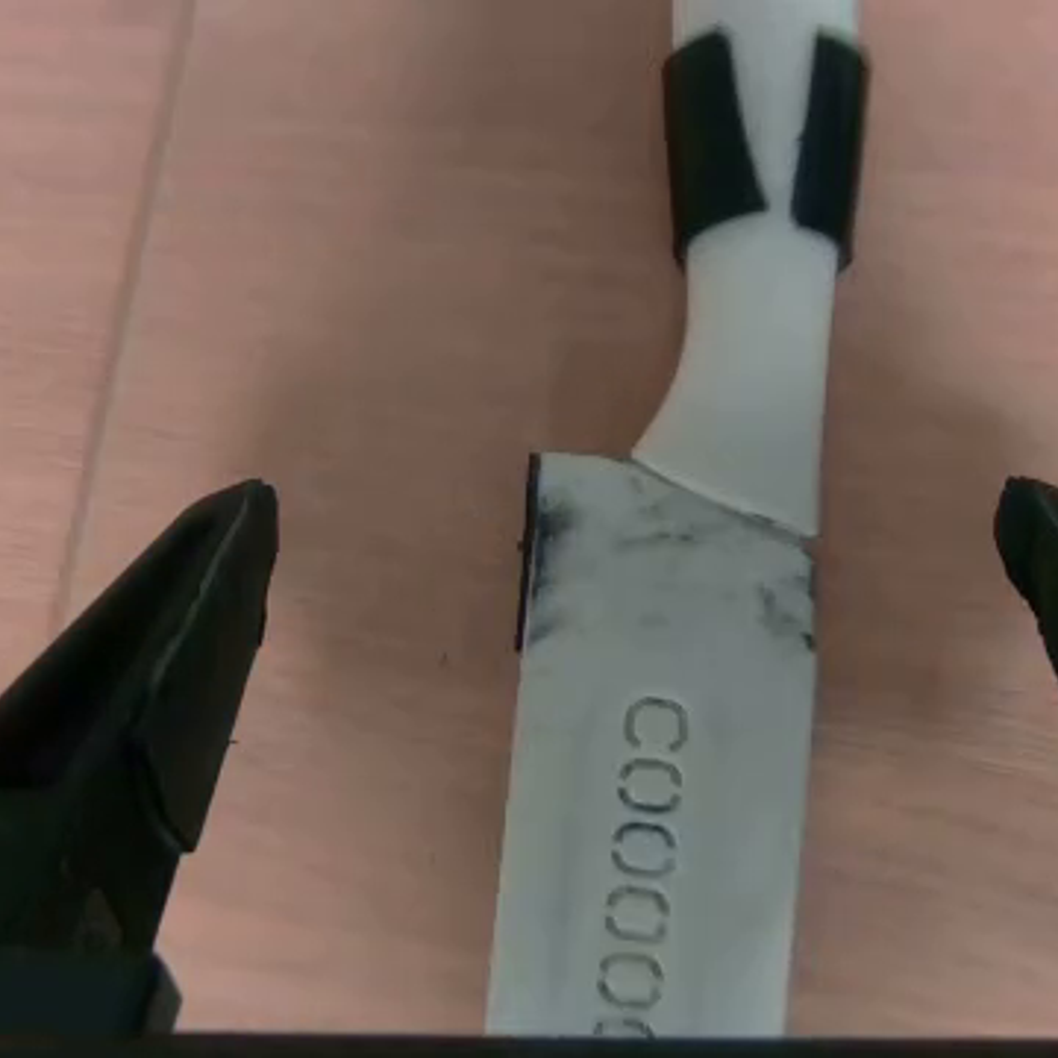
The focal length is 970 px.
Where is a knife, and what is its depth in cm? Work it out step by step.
Location: (671, 530)
Edges: (528, 504), (815, 529)
Size in pixels = sqrt((815 - 528)**2 + (529 - 504)**2) = 288 px
True size ~ 4.5 cm
Distance from the camera = focal length * true size / size in pixels = 970 * 4.5 / 288 = 15.2 cm
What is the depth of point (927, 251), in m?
0.183
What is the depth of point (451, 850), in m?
0.168
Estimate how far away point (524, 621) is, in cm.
14.9
